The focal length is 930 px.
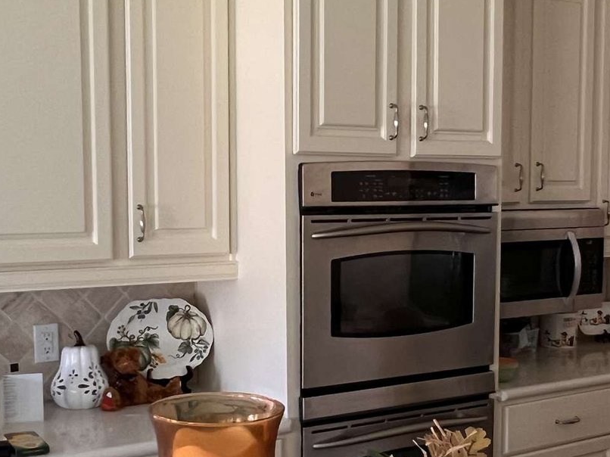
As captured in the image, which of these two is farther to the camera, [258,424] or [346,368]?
[346,368]

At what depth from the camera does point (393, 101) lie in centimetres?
267

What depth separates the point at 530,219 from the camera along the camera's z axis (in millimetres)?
3221

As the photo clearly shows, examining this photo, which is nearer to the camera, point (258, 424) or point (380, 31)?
point (258, 424)

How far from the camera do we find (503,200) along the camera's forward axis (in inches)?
129

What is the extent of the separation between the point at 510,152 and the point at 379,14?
2.85 feet

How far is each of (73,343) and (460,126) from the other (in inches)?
52.9

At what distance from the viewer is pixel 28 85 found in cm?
241

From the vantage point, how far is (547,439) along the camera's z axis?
3.07 metres

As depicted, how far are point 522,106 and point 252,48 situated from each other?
44.0 inches

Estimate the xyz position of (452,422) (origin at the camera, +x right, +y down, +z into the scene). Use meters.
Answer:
(0.45, 0.59, 2.81)

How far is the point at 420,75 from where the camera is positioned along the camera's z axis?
2.72m

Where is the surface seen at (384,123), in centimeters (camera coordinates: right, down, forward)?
(22, -30, 266)

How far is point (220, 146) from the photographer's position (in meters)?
2.71

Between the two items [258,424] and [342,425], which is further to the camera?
[342,425]

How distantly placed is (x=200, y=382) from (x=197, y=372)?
34 millimetres

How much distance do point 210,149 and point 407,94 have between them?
59 cm

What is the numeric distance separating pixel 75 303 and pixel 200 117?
0.70 meters

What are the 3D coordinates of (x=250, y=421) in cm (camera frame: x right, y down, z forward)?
(-5, 19, 92)

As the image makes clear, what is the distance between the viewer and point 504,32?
3.16 m

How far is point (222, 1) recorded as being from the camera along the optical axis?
2.70m
